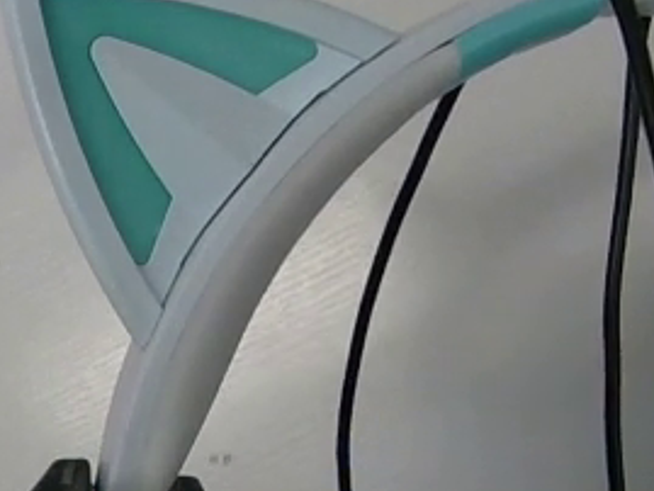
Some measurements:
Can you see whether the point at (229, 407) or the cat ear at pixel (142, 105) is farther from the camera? The point at (229, 407)
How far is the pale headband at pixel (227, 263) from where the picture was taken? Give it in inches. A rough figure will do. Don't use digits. Five inches
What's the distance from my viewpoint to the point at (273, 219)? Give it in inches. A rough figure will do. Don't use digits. Five inches
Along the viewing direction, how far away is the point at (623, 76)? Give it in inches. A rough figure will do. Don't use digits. Fourteen inches
